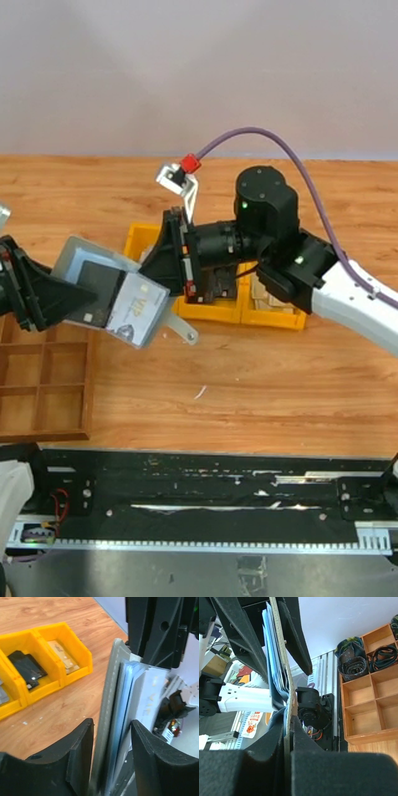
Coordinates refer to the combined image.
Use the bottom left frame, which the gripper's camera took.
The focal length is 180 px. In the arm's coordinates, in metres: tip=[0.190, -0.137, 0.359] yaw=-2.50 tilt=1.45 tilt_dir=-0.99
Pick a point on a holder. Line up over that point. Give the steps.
Holder: pixel (114, 709)
Where the gripper would land: (40, 776)
Offset right in the image ≈ -0.011 m (as if seen from straight overhead; perspective puts the point's pixel right of the landing spot)
Offset up in the image ≈ -0.003 m
Image right, in the arm's axes = (cos(yaw), sin(yaw)) = (cos(-2.50), sin(-2.50)) = (-0.801, -0.598)
Image up, in the arm's axes = (-sin(yaw), cos(yaw)) = (0.598, -0.801)
Move = offset right × image right + offset up × image up = -0.011 × (-0.801, -0.598) + (-0.003) × (0.598, -0.801) = (0.007, 0.009) m
New position = tip + move = (0.190, -0.137) + (0.007, 0.009) = (0.197, -0.128) m
Length of the move = √(0.007² + 0.009²) = 0.011 m
Lined up before moving (within 0.02 m)? 0.011 < 0.02, so yes
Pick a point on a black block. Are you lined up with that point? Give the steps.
Black block: pixel (28, 669)
Where the gripper would land: (40, 776)
Offset right in the image ≈ -0.099 m
Offset up in the image ≈ 0.267 m
Image right, in the arm's axes = (cos(yaw), sin(yaw)) = (cos(-2.50), sin(-2.50)) = (-0.801, -0.598)
Image up, in the arm's axes = (-sin(yaw), cos(yaw)) = (0.598, -0.801)
Move = offset right × image right + offset up × image up = -0.099 × (-0.801, -0.598) + 0.267 × (0.598, -0.801) = (0.239, -0.155) m
New position = tip + move = (0.190, -0.137) + (0.239, -0.155) = (0.429, -0.292) m
Length of the move = √(0.239² + (-0.155)²) = 0.285 m
Lined up (within 0.02 m)? 0.285 ≥ 0.02, so no
